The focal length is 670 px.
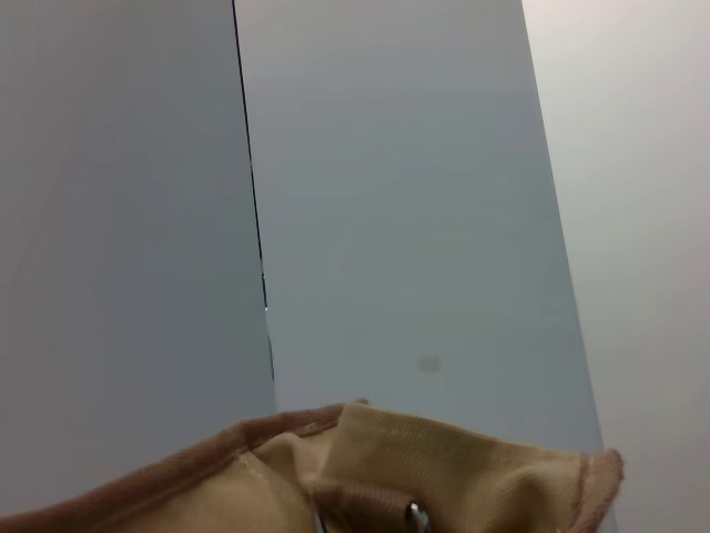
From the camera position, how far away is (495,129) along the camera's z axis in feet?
3.12

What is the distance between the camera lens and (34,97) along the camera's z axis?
587 millimetres

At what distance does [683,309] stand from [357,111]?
0.53 meters

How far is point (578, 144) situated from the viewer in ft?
3.48

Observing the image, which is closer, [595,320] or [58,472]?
[58,472]

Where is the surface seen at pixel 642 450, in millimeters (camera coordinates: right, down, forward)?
(417, 256, 964)

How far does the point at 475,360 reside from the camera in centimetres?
88.8

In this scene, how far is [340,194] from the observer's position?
88.7 cm

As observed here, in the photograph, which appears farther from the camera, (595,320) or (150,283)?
(595,320)

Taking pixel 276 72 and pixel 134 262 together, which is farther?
pixel 276 72

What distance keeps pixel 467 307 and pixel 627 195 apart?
317mm

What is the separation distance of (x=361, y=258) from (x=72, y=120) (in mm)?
390

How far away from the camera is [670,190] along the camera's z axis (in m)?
0.97

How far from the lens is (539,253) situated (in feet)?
3.07

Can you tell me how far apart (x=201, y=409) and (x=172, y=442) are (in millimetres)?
57

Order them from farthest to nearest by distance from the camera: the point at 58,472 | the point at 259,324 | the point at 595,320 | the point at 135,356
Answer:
the point at 595,320 > the point at 259,324 > the point at 135,356 > the point at 58,472

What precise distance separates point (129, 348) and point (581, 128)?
2.525 feet

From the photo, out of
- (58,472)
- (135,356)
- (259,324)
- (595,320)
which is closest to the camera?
(58,472)

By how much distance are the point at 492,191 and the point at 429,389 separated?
0.938ft

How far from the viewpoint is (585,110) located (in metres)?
1.06

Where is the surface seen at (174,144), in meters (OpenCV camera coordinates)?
(-0.192, -0.138, 0.753)

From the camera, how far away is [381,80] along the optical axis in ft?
3.04

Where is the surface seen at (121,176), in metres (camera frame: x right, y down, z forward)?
(-0.222, -0.092, 0.666)
